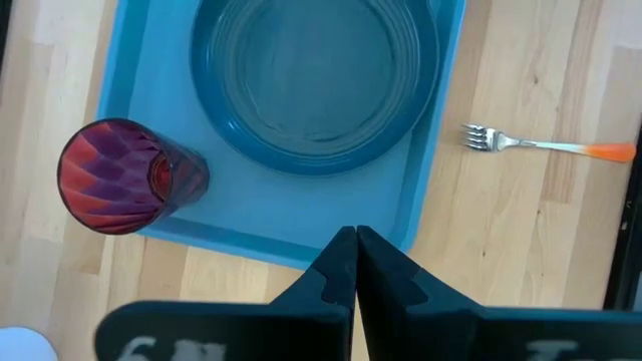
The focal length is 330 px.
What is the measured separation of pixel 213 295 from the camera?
0.36 meters

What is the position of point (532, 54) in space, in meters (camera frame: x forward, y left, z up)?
(0.355, -0.230, 0.142)

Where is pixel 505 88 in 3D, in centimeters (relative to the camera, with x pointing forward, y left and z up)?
(35.6, -20.0, 10.5)

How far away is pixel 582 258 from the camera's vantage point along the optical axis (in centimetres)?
35.8

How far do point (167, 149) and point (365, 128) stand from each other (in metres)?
0.20

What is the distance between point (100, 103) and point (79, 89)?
0.05m

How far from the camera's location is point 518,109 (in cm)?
35.6

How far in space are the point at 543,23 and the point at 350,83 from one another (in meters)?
0.22

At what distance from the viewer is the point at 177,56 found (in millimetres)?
357

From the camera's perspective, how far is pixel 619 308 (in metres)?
0.36

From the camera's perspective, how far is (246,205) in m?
0.36

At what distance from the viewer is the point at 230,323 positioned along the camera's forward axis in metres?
0.04

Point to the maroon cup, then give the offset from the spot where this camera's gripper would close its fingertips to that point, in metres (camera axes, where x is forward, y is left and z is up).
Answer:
(114, 175), offset (0.182, 0.199, 0.026)

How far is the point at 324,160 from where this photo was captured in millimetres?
344

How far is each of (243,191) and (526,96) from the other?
1.081ft
